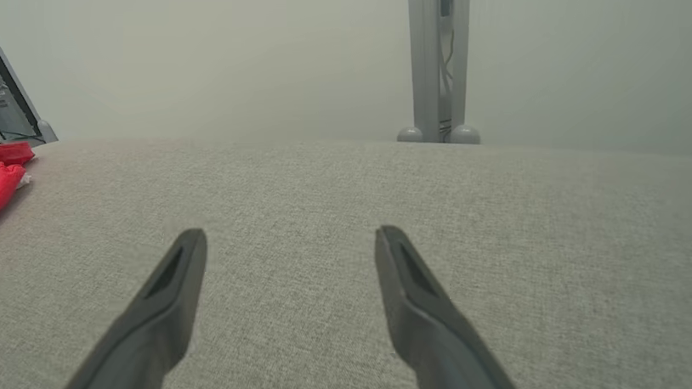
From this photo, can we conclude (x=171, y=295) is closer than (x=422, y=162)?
Yes

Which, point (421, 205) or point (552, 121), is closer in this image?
point (421, 205)

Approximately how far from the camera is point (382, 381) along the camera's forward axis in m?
0.17

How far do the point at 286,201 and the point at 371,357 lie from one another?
5.60 inches

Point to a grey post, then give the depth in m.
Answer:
(429, 0), 0.559 m

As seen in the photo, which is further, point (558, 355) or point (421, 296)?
point (558, 355)

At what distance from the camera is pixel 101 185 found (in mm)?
362

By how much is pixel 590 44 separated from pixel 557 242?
0.39 metres

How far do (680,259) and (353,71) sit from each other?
501mm

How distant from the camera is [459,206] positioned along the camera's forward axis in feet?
0.90

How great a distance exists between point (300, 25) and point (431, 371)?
0.63 meters

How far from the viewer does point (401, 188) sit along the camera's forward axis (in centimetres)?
30.0

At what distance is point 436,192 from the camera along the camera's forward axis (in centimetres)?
29.2

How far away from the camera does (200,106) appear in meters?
0.79

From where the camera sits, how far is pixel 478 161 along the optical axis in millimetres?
332

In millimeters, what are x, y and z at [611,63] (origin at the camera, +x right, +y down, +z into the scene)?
(306, -153, 531)

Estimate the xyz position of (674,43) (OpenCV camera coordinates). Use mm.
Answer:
(354, -163, 497)

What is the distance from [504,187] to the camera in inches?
11.44
